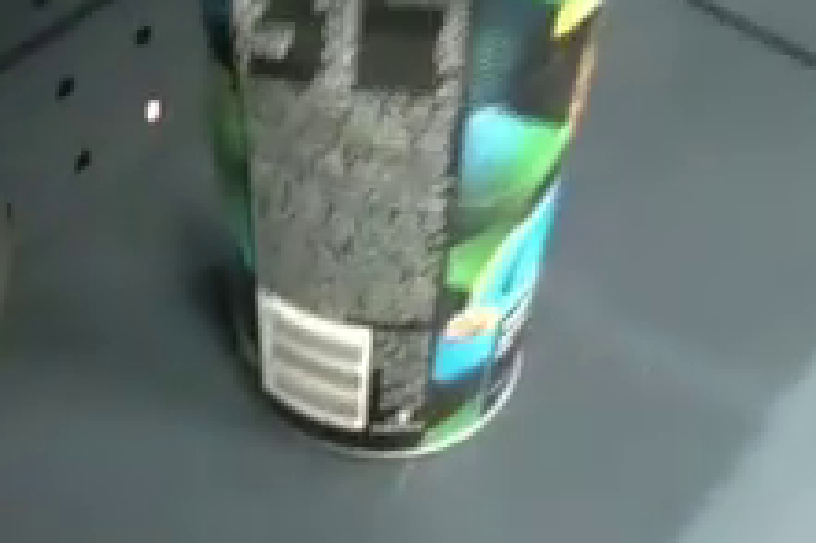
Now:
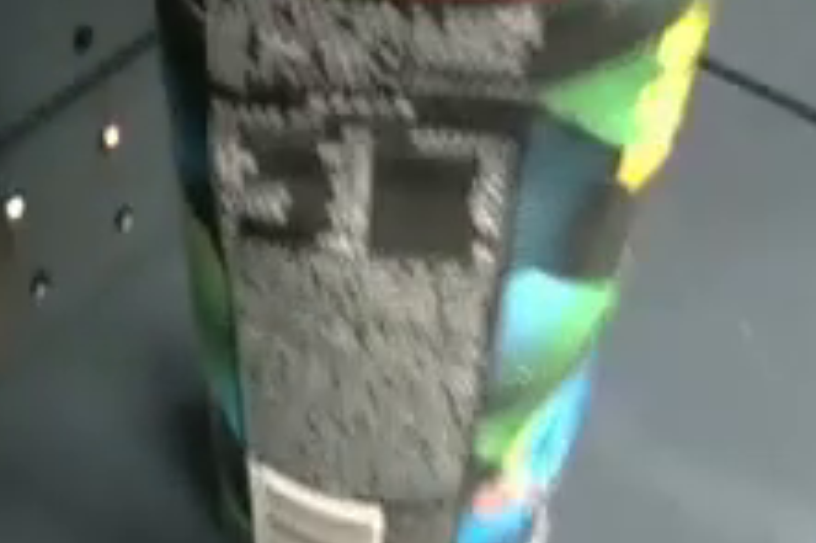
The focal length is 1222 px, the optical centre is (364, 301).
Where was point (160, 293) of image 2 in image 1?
[185, 182]
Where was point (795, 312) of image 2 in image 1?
[752, 206]
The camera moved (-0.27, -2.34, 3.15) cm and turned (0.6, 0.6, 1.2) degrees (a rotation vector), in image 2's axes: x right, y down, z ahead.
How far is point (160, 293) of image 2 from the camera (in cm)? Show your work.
Match in image 1: (185, 182)
Lens distortion: small
With the camera's turn undone = (185, 182) rotated by (-0.6, -0.6, -1.2) degrees = (170, 199)
Disparity in y = 199 - 293 = -94 px
Pixels from centre = 199 - 301 = -102 px
Depth = (focal length * move down - pixels from centre * move ahead) / disparity = (1222 * (-2.34) - (-102) * 3.15) / (-94) = (-2859.48 - (-321.3)) / (-94) = -2538.18 / (-94) = 27.0 cm
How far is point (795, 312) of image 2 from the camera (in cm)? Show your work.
Match in image 1: (752, 206)
Lens distortion: small
With the camera's turn undone = (752, 206) rotated by (-0.6, -0.6, -1.2) degrees = (736, 211)
Disparity in y = 211 - 312 = -101 px
Pixels from centre = 211 - 301 = -90 px
Depth = (focal length * move down - pixels from centre * move ahead) / disparity = (1222 * (-2.34) - (-90) * 3.15) / (-101) = (-2859.48 - (-283.5)) / (-101) = -2575.98 / (-101) = 25.5 cm
